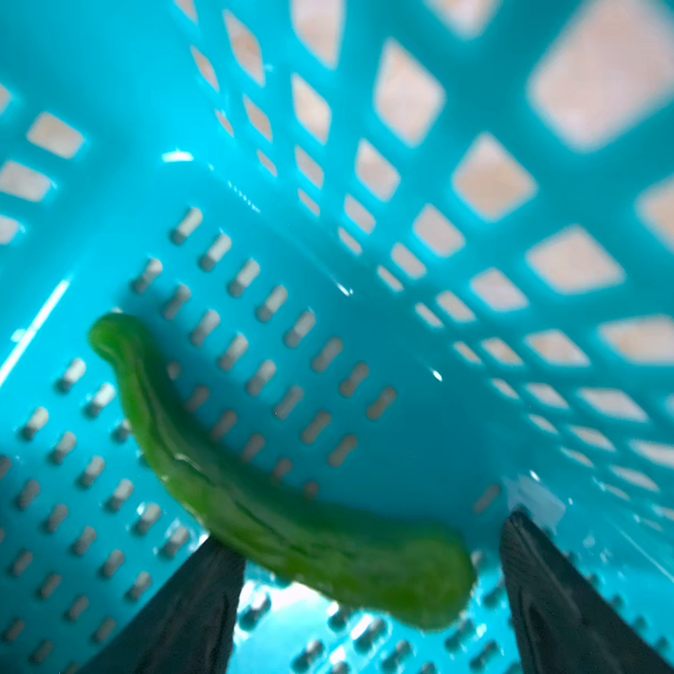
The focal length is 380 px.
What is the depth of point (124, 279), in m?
0.094
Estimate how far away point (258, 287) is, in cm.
9.5
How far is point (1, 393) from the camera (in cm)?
9.5
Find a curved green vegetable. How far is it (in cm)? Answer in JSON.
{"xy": [268, 496], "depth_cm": 9.3}
